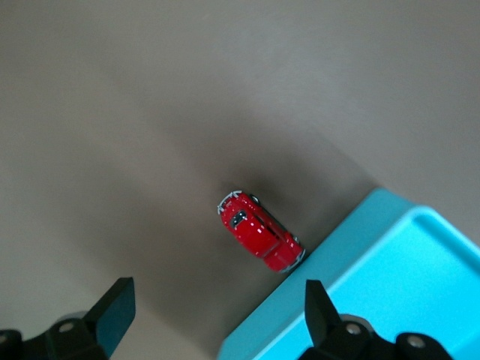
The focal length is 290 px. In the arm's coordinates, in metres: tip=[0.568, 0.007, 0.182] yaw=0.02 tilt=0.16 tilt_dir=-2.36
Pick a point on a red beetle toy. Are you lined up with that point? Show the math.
Red beetle toy: at (253, 226)
Spot straight below the gripper: (247, 201)
Gap right in the image ≈ 0.008 m
Gap up in the image ≈ -0.023 m
Image right, in the arm's axes = (cos(yaw), sin(yaw)) = (cos(0.02), sin(0.02)) = (1.000, 0.020)
Image up, in the arm's axes = (-sin(yaw), cos(yaw)) = (-0.020, 1.000)
Move = gap right × image right + gap up × image up = 0.008 × (1.000, 0.020) + (-0.023) × (-0.020, 1.000) = (0.008, -0.023) m
Target = tip + move = (0.568, 0.007) + (0.008, -0.023) = (0.576, -0.016) m
Distance to move = √(0.008² + (-0.023)²) = 0.024 m
Lined up (within 0.02 m)? 0.024 ≥ 0.02, so no
